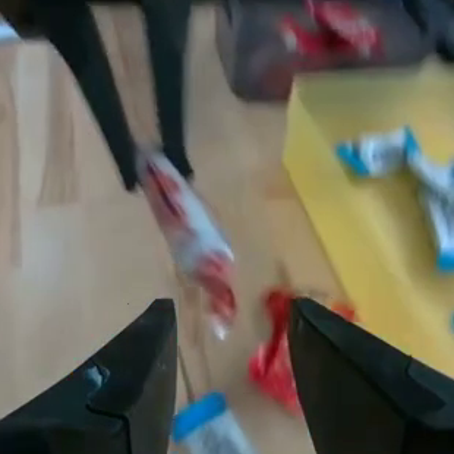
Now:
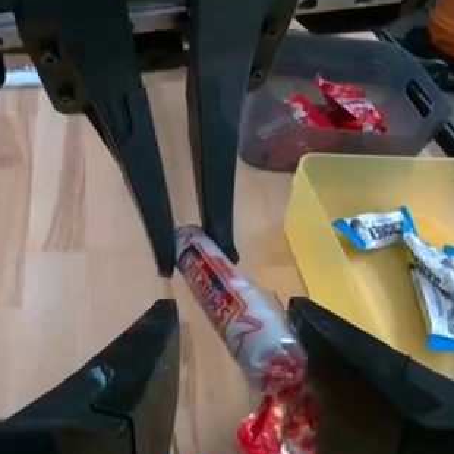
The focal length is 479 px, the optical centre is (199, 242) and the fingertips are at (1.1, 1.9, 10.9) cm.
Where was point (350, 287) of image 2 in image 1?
[357, 216]
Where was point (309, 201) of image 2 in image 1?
[308, 131]
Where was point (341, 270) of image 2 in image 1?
[347, 199]
